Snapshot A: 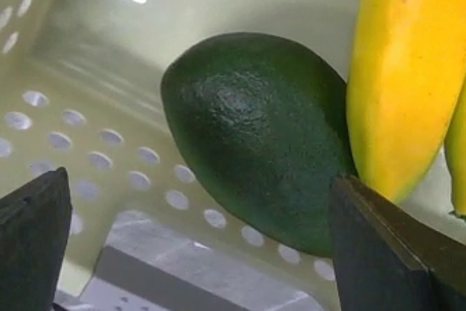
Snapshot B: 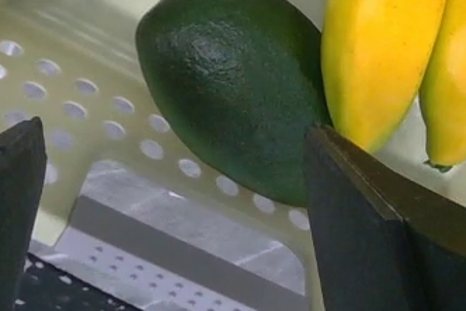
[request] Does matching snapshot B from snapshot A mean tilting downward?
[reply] yes
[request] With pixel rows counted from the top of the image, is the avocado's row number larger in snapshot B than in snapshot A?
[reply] no
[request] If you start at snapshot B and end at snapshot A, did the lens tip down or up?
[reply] up
